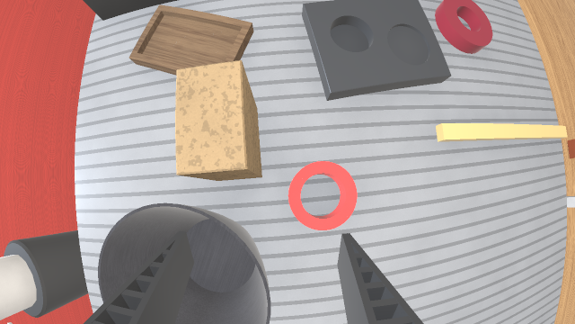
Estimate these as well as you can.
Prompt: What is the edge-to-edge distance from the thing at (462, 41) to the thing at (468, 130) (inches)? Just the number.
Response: 3.1

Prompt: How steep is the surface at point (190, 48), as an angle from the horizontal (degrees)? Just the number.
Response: 0

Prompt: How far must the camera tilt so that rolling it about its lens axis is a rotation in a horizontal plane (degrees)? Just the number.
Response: 6

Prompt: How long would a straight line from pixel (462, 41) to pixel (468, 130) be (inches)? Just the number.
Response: 3.6

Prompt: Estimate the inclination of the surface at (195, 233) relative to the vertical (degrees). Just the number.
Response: 90

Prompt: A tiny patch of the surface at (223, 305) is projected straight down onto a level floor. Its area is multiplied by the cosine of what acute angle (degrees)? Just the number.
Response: 79

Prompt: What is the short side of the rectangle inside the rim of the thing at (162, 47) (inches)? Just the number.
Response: 1.9

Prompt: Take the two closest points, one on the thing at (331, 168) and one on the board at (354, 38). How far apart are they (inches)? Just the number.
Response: 2.0

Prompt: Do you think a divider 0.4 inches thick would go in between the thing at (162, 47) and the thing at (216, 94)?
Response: Yes.

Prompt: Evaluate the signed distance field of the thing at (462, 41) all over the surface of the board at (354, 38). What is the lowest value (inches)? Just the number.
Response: 1.0

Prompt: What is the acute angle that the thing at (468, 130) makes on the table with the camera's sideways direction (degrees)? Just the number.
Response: 3

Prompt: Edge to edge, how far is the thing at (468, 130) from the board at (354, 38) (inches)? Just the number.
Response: 1.5

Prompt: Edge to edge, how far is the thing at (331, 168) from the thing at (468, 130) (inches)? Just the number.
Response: 3.6

